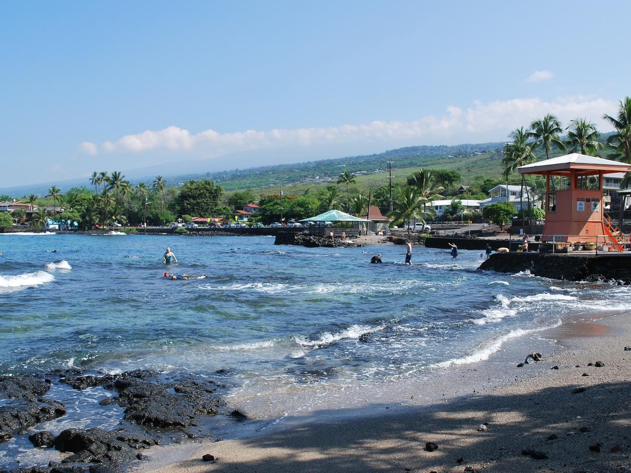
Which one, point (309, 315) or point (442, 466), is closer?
point (442, 466)

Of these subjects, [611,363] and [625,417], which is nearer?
[625,417]

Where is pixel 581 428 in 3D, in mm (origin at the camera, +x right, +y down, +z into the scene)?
(2944, 2127, 6466)

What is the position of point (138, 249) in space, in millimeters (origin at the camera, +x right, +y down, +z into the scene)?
(-19558, 1406, 64615)

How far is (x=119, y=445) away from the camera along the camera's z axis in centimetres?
726

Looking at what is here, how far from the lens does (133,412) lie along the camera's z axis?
28.1ft

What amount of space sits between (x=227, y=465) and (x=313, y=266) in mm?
31673

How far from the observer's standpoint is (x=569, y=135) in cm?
5839

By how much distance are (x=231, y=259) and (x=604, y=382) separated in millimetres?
39051

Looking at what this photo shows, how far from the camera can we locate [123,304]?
2018 cm

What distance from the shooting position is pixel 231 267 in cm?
3750

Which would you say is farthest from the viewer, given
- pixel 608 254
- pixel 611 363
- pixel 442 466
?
pixel 608 254

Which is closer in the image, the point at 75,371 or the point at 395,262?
the point at 75,371

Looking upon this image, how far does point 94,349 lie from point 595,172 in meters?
27.9

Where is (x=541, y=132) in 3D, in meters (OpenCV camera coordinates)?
(23.38, -10.69, 60.36)

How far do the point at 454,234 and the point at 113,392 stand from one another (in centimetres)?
6025

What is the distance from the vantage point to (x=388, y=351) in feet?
42.4

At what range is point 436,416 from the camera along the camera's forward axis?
25.7ft

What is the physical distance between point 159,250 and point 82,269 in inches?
975

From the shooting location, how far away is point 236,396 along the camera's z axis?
31.6 ft

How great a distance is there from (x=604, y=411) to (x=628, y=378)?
7.14 feet

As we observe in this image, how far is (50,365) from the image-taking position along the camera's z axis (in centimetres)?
1170

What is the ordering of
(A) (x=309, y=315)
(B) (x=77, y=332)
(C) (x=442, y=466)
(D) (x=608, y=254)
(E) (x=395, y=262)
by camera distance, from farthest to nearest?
(E) (x=395, y=262)
(D) (x=608, y=254)
(A) (x=309, y=315)
(B) (x=77, y=332)
(C) (x=442, y=466)
